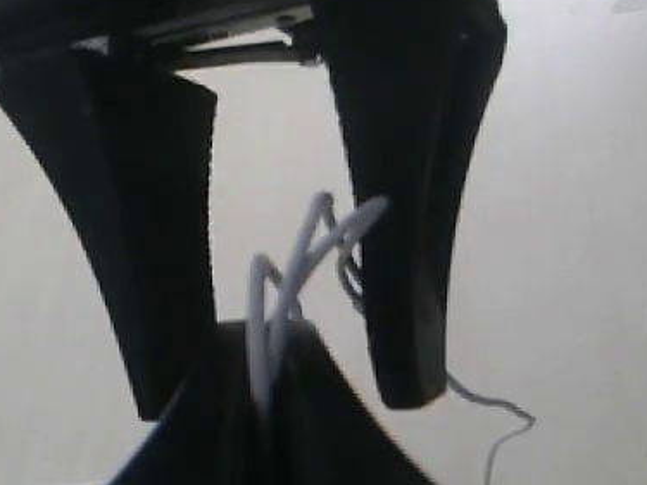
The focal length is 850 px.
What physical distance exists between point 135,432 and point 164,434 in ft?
1.666

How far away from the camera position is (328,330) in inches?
22.07

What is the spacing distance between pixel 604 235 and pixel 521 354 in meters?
0.090

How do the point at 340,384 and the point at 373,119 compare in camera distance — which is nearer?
the point at 340,384

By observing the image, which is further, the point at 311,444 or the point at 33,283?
the point at 33,283

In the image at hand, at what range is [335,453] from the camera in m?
0.084

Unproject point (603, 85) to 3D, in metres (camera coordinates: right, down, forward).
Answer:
(0.187, -0.106, 0.584)

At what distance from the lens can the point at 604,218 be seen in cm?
53.6

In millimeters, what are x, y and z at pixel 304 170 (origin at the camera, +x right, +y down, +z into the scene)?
(-14, -54, 636)

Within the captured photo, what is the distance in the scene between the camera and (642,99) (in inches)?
22.42

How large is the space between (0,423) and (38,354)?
54 mm

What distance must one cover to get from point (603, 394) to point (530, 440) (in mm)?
46

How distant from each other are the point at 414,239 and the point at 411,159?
0.043ft

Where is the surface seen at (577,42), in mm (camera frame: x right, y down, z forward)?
(178, -142, 609)

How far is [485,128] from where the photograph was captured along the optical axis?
59.9 centimetres

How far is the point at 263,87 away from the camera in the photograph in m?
0.695

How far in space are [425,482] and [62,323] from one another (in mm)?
598

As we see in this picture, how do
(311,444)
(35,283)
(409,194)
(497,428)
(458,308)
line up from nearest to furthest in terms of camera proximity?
(311,444)
(409,194)
(497,428)
(458,308)
(35,283)

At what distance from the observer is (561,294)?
0.522m

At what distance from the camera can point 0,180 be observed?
2.460 feet

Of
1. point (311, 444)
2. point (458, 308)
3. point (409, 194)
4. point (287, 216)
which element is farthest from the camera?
point (287, 216)

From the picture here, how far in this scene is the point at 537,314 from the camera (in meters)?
0.520

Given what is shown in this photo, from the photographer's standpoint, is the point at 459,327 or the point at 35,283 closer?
the point at 459,327
